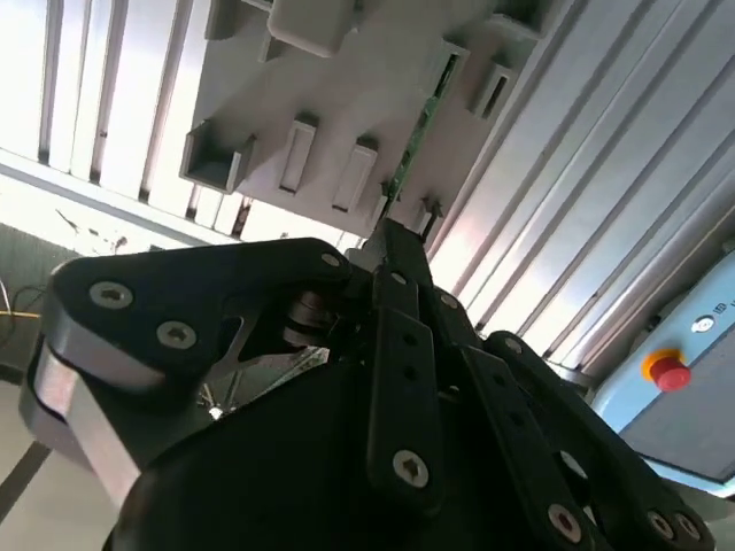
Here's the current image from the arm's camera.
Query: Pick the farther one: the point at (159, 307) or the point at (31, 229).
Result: the point at (31, 229)
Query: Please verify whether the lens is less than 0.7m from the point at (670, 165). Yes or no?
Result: yes
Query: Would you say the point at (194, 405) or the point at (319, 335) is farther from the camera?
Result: the point at (319, 335)
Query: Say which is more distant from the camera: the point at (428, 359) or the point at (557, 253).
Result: the point at (557, 253)
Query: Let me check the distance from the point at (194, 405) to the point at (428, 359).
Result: 0.046m
